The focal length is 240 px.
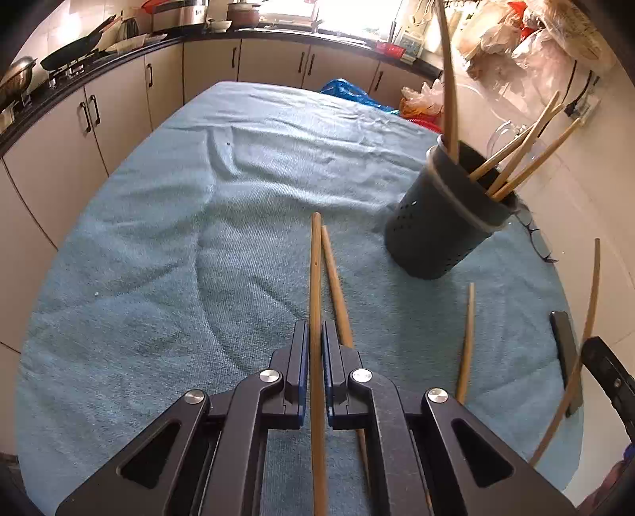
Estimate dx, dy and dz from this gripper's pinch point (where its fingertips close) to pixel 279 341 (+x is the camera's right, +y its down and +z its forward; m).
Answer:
(-0.022, 0.013, 0.014)

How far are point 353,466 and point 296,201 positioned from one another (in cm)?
21.0

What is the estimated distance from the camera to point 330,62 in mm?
944

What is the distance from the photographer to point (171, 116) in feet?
0.864

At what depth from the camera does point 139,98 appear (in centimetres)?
69.3

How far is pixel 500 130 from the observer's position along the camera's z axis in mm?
321

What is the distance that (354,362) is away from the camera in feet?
0.293

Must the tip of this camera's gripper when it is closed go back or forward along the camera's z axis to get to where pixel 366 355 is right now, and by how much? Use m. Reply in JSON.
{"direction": "forward", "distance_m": 0.023}

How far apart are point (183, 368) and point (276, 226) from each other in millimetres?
128

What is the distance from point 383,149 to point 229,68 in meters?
1.252

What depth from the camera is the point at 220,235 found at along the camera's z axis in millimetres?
177

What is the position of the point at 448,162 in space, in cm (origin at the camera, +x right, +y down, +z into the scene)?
(8.4, -6.5, 12.8)

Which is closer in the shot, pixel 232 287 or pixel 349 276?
pixel 232 287

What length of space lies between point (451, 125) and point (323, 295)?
0.154 metres

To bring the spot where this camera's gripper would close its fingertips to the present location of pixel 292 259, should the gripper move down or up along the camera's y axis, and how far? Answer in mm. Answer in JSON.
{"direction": "up", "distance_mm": 39}

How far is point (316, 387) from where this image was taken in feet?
0.369

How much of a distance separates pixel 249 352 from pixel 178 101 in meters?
1.579

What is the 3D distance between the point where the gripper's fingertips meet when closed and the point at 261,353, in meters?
0.039

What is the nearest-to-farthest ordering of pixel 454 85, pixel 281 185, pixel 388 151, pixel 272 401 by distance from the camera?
pixel 272 401, pixel 454 85, pixel 281 185, pixel 388 151

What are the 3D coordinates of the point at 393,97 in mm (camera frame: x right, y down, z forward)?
(435, -933, 1075)

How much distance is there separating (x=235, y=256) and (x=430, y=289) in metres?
0.163

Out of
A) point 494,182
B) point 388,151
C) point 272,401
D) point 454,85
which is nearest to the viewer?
point 272,401

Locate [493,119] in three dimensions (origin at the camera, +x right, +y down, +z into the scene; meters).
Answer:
(0.648, -0.529, 0.594)

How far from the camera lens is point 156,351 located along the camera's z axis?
0.401 ft

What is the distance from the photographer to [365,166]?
275mm

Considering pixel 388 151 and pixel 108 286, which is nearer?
pixel 108 286

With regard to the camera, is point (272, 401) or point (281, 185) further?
point (281, 185)
